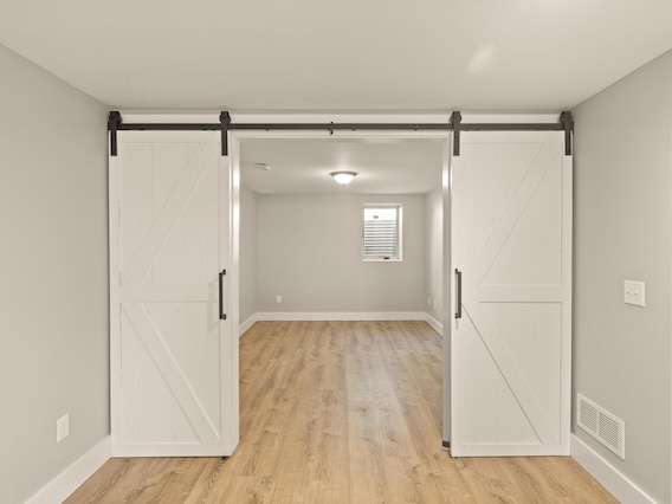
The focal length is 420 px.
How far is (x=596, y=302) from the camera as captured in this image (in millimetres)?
2507

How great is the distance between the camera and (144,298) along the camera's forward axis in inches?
111

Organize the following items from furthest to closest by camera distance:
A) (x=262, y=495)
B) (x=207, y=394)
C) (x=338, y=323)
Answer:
(x=338, y=323), (x=207, y=394), (x=262, y=495)

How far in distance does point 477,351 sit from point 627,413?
877mm

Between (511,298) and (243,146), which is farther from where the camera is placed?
(243,146)

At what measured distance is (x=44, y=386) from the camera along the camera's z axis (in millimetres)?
2208

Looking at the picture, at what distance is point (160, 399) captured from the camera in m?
2.83

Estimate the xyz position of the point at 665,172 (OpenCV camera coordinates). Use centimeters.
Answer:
(160, -39, 197)

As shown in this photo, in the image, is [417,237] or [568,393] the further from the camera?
[417,237]

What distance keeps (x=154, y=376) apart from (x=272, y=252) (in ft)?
17.0

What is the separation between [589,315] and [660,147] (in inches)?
42.8

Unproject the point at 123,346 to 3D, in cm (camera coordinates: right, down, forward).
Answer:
(-141, 63, 283)

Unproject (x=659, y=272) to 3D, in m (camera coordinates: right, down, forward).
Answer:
(1.59, 0.10, 2.00)

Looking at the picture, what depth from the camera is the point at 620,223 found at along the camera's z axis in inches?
90.0

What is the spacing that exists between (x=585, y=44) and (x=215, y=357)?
2738mm

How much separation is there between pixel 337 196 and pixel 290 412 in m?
4.99

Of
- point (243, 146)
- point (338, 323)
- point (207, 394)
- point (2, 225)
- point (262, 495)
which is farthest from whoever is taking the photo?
point (338, 323)

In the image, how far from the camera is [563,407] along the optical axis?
9.08 feet

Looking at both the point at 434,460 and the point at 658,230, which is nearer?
the point at 658,230

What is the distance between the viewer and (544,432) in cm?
278

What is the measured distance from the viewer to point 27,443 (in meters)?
2.10

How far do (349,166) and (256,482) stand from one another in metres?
3.68

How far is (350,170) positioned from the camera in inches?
217
